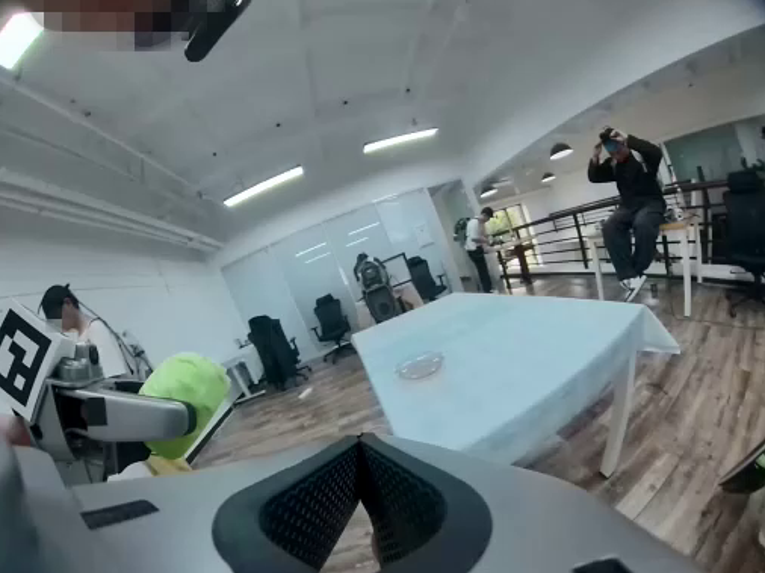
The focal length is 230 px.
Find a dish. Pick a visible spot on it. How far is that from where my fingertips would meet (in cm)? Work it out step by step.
Where the fingertips would meet: at (350, 426), depth ≈ 10.7 cm
Dish: at (418, 368), depth ≈ 69.5 cm
Ahead = object depth - fingertip depth = 69.5 - 10.7 = 58.8 cm
Right of the fingertips ≈ 17.4 cm
Down from the fingertips ≈ 9.8 cm
Total distance = sqrt(ahead^2 + right^2 + down^2) = sqrt(58.8^2 + 17.4^2 + 9.8^2) = 62.1 cm
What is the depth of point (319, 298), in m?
4.148
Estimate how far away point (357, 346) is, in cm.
124.7
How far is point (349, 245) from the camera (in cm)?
412.0
